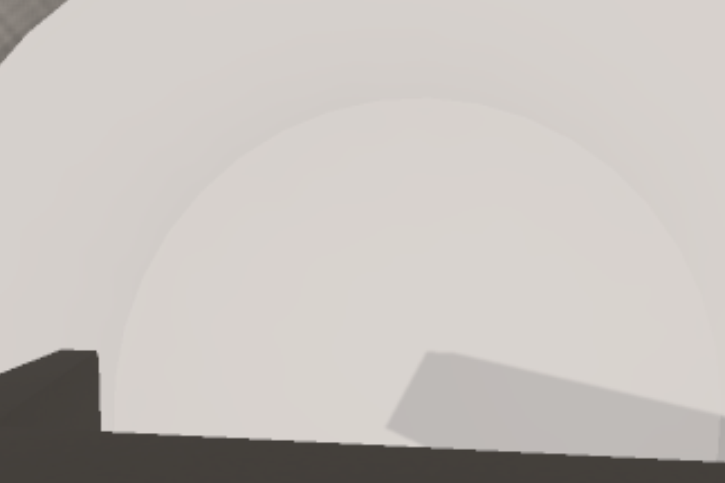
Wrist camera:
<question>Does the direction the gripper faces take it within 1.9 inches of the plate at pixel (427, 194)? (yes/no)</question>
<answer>yes</answer>
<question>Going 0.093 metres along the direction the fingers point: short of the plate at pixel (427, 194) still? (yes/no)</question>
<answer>no</answer>
